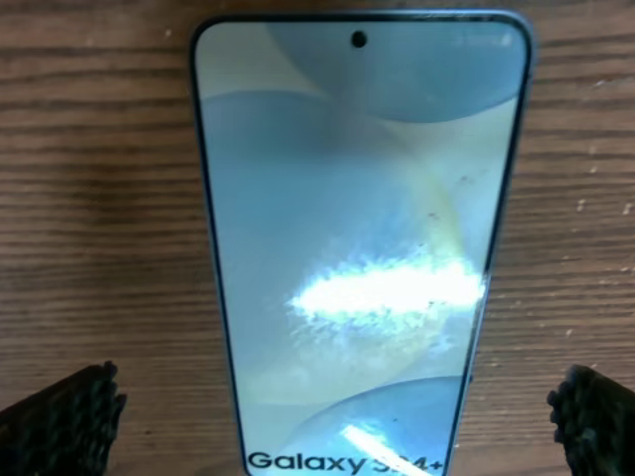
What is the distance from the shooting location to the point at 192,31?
99 mm

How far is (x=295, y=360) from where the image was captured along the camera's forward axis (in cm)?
13.4

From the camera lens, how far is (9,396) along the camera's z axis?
158 mm

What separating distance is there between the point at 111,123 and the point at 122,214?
26mm

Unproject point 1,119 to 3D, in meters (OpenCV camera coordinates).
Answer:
(-0.081, -0.031, 0.111)

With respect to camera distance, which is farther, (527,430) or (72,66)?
(527,430)

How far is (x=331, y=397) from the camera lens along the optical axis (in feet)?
0.460

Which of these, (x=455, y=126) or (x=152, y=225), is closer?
(x=455, y=126)

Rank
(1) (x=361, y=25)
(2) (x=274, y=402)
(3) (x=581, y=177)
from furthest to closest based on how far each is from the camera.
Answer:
(2) (x=274, y=402), (3) (x=581, y=177), (1) (x=361, y=25)

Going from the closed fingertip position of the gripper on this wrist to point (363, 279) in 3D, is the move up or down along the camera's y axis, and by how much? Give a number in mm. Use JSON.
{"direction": "up", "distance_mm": 22}

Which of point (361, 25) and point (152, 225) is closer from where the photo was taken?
point (361, 25)

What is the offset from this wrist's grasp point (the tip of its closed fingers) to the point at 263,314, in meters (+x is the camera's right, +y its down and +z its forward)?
(-0.016, -0.012, 0.031)

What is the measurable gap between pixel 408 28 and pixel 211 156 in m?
0.053

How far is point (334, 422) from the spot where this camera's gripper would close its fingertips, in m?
0.058

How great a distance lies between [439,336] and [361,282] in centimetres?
3.1

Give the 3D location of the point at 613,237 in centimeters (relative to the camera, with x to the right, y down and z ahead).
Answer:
(8.3, 0.0, 11.9)

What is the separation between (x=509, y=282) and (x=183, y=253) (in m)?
0.097

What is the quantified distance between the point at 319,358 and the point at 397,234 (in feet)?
0.157

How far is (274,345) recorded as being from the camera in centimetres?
13.1

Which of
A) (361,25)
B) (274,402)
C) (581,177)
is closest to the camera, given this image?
(361,25)

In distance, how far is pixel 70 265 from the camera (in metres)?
0.130

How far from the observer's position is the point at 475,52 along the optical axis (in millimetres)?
92

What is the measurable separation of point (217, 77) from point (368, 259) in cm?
5.9

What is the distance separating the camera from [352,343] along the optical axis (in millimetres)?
130

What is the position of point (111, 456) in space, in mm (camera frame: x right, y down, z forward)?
(-82, 88, 172)

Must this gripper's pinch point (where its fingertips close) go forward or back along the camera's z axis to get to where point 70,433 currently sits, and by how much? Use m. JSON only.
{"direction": "back", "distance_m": 0.018}

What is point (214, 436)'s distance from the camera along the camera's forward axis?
0.164 metres
